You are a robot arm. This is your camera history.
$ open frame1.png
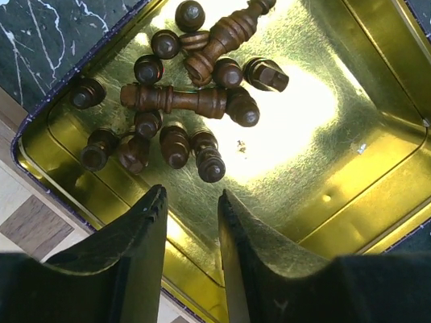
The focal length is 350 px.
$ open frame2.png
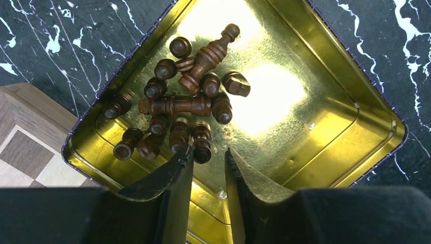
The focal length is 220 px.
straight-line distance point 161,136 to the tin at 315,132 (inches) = 5
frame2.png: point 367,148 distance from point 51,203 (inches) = 8
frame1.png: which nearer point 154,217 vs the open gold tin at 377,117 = point 154,217
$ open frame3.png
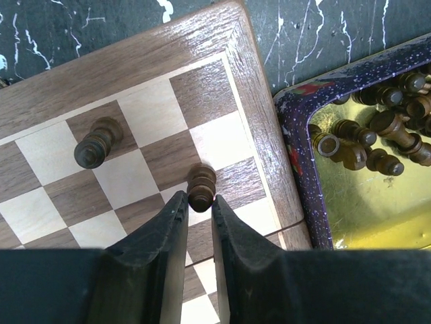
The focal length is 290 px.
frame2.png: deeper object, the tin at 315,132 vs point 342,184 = tin at 315,132
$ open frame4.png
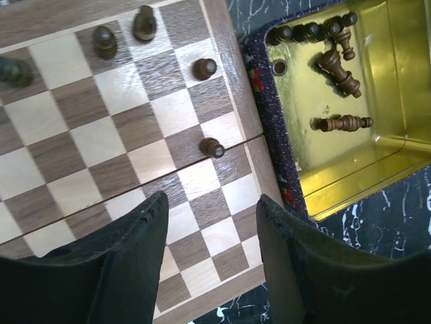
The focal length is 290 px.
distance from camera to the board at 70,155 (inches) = 8
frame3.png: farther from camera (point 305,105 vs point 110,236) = point 110,236
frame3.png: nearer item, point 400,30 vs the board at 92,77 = board at 92,77
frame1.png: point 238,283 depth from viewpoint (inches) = 3
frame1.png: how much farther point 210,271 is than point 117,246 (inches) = 6
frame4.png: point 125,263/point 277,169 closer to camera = point 125,263
